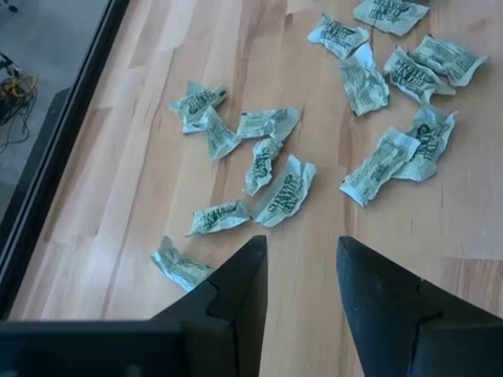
- From the camera's view, if a tape measure were pulled out from the gripper to reach the pale green packet at x=433, y=126, which way would it extend, left or right?
= right
- If the pale green packet at x=433, y=126 were knocked straight sideways toward the closer of the photo's left and right edges, which edge would it head for, right or left?
= right
- If the green-white paper packet at x=396, y=147 were pushed sideways toward the image's nearest edge, would it go left or right?
= right
